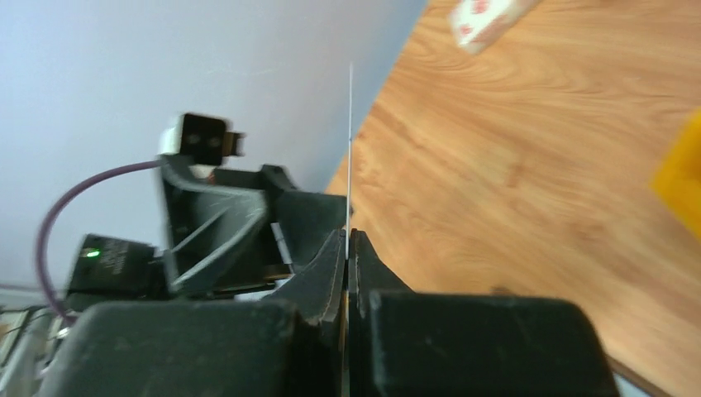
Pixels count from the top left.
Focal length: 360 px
the point at (83, 123) depth from viewpoint: 52.0 cm
camera depth of the point at (34, 78): 47.4 cm
the point at (384, 139) behind the point at (145, 272) (depth): 28.6 cm
lens-to-point at (95, 144) distance: 53.9 cm
camera-to-point at (205, 380) distance: 2.9 cm
sensor-to-point at (351, 40) distance: 59.0 cm
